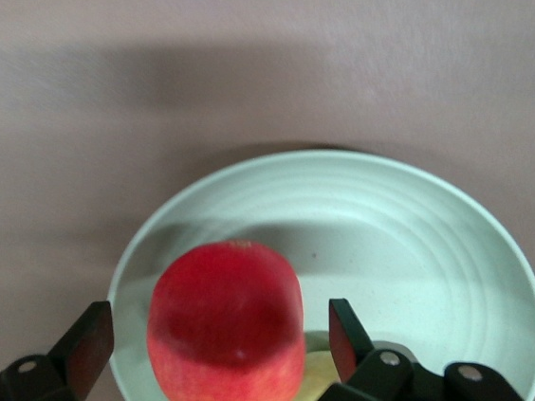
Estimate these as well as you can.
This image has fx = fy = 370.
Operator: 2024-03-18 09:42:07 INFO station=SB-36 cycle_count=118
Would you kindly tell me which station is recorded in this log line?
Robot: The station recorded in the log line is SB-36.
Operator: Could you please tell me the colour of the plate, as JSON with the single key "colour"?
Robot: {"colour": "pale green"}
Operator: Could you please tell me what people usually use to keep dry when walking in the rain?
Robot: An umbrella or a raincoat
Operator: Need depth of the fruit at pixel 227,320 from the camera. (Unit: cm)
Robot: 14.7 cm
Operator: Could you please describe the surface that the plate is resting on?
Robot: A plain, greyish-brown flat surface
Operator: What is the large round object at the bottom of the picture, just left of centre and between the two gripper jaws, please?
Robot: A red apple
